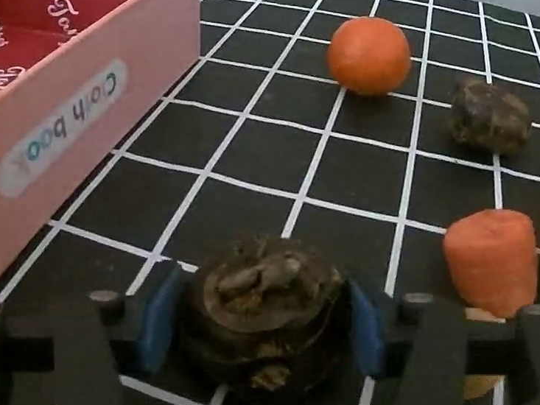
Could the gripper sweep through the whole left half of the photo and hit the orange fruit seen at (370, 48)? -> no
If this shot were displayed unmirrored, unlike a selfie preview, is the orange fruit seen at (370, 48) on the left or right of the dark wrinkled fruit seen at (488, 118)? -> left
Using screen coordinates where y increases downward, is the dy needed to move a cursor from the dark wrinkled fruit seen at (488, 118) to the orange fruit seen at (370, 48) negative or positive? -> negative
